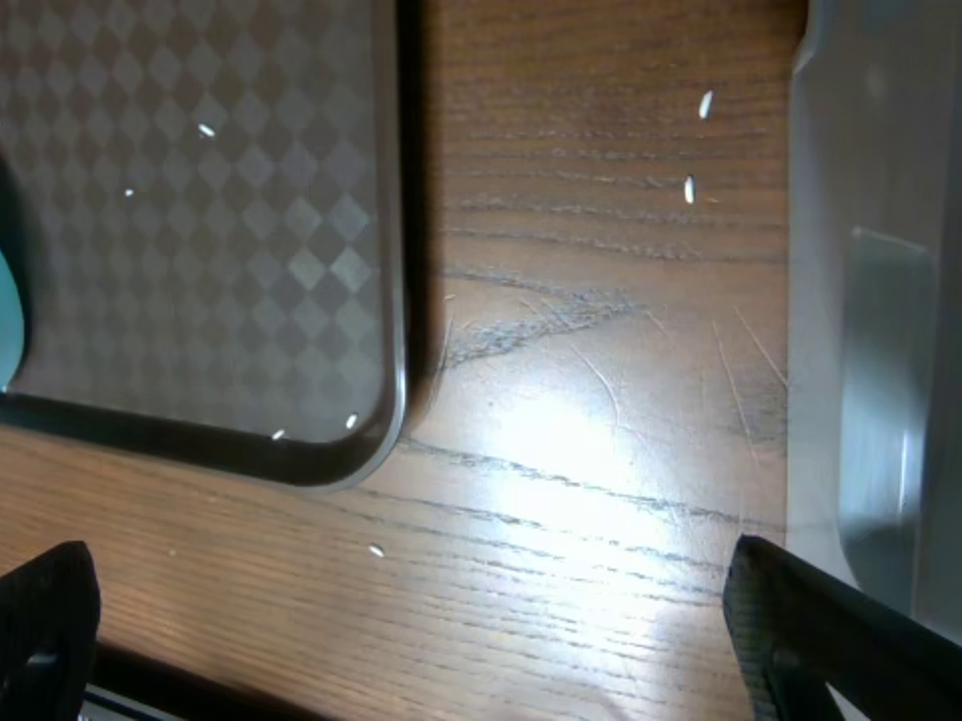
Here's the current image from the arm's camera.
- Gripper needs to go left or right to reach the dark brown tray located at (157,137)?
(A) right (B) left
- (B) left
- How far forward must the end effector still travel before its fingertips come level with the dark brown tray?
(A) 40.3 centimetres (B) 11.9 centimetres (C) 17.9 centimetres (D) 26.8 centimetres
- (C) 17.9 centimetres
- wrist view, how much up or down to line the jaws with the dark brown tray?
(A) 4.6 centimetres up (B) 4.6 centimetres down
- (A) 4.6 centimetres up
